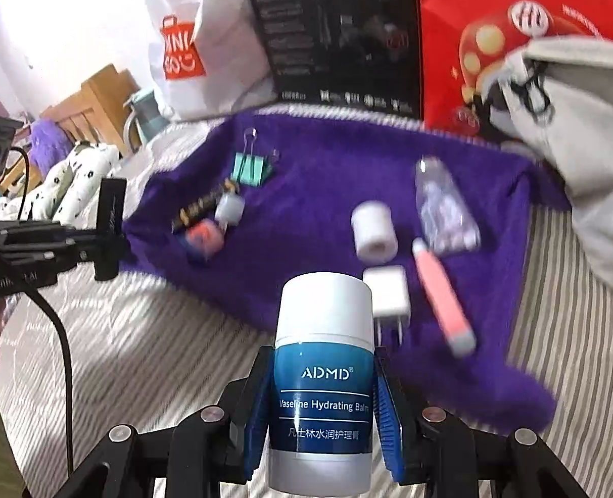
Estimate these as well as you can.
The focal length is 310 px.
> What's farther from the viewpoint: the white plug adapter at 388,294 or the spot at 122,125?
the spot at 122,125
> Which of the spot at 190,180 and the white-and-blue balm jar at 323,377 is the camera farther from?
the spot at 190,180
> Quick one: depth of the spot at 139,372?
0.213 metres
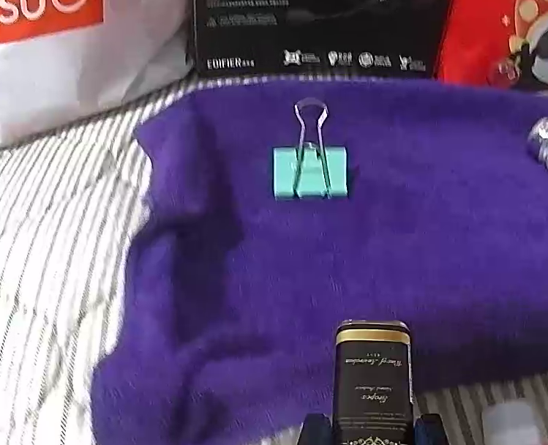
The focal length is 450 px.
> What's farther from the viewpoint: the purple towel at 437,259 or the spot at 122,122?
the spot at 122,122
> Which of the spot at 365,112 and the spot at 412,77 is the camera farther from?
the spot at 412,77
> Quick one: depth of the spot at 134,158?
0.306 metres
